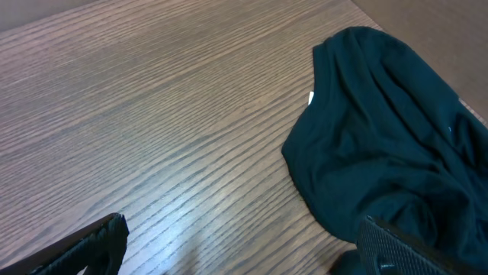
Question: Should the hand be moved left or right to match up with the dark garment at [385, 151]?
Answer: Right

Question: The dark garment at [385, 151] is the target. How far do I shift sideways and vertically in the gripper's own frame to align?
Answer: Right by 15.8 cm, then down by 5.7 cm

